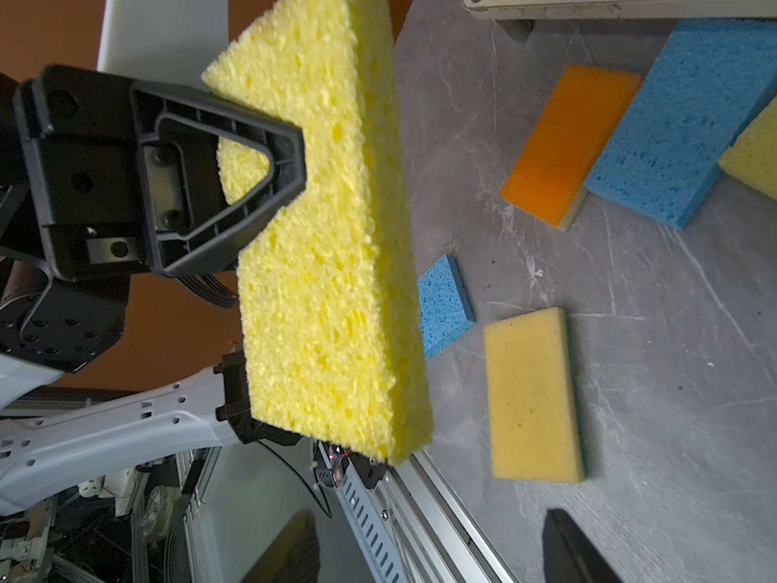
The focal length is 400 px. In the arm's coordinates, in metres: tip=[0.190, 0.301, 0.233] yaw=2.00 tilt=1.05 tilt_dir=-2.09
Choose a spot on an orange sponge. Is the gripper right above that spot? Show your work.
Orange sponge: pixel (591, 98)
Spot straight below the gripper: (685, 473)
Gap right in the picture: about -0.012 m
Gap up in the picture: about 0.254 m
Picture right, in the arm's axes = (cos(yaw), sin(yaw)) = (cos(2.00), sin(2.00)) = (-0.416, 0.909)
Picture up, in the arm's axes = (-sin(yaw), cos(yaw)) = (-0.909, -0.416)
Move = gap right * picture right + gap up * picture up = -0.012 * (-0.416, 0.909) + 0.254 * (-0.909, -0.416) = (-0.226, -0.117) m
Target = tip + move = (0.190, 0.301) + (-0.226, -0.117) = (-0.036, 0.184) m
Distance to move = sqrt((-0.226)^2 + (-0.117)^2) = 0.254 m
Lined up (within 0.02 m)? 0.254 >= 0.02, so no
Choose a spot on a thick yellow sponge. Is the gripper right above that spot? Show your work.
Thick yellow sponge: pixel (325, 271)
Spot straight below the gripper: (685, 473)
Gap right in the picture: about -0.022 m
Gap up in the picture: about 0.062 m
Picture right, in the arm's axes = (cos(yaw), sin(yaw)) = (cos(2.00), sin(2.00)) = (-0.416, 0.909)
Picture up, in the arm's axes = (-sin(yaw), cos(yaw)) = (-0.909, -0.416)
Move = gap right * picture right + gap up * picture up = -0.022 * (-0.416, 0.909) + 0.062 * (-0.909, -0.416) = (-0.047, -0.046) m
Target = tip + move = (0.190, 0.301) + (-0.047, -0.046) = (0.143, 0.255) m
Distance to move = sqrt((-0.047)^2 + (-0.046)^2) = 0.066 m
Lined up (within 0.02 m)? 0.066 >= 0.02, so no
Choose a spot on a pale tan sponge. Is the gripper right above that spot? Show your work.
Pale tan sponge: pixel (535, 447)
Spot straight below the gripper: (685, 473)
Gap right in the picture: about -0.088 m
Gap up in the picture: about 0.014 m
Picture right, in the arm's axes = (cos(yaw), sin(yaw)) = (cos(2.00), sin(2.00)) = (-0.416, 0.909)
Picture up, in the arm's axes = (-sin(yaw), cos(yaw)) = (-0.909, -0.416)
Move = gap right * picture right + gap up * picture up = -0.088 * (-0.416, 0.909) + 0.014 * (-0.909, -0.416) = (0.024, -0.086) m
Target = tip + move = (0.190, 0.301) + (0.024, -0.086) = (0.214, 0.215) m
Distance to move = sqrt(0.024^2 + (-0.086)^2) = 0.089 m
Lined up (within 0.02 m)? 0.089 >= 0.02, so no
